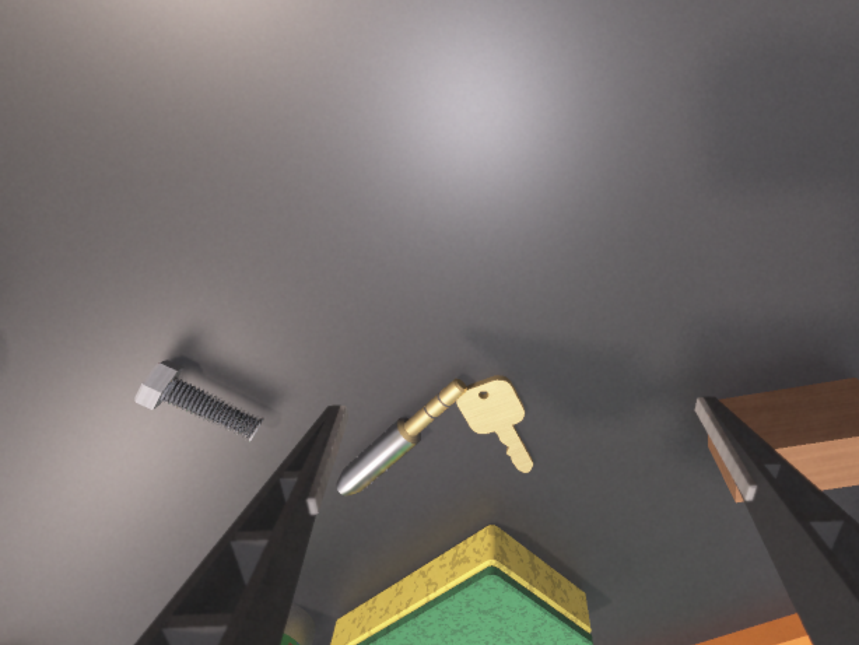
[request] Lateral shift needed to align the end effector with the key? Answer in cm.
[reply] left by 0.5 centimetres
[request] Lateral shift needed to align the end effector with the sponge at [460, 628]? Answer in cm.
[reply] left by 2.2 centimetres
[request] Lateral shift needed to align the end effector with the bolt? Answer in cm.
[reply] left by 11.4 centimetres
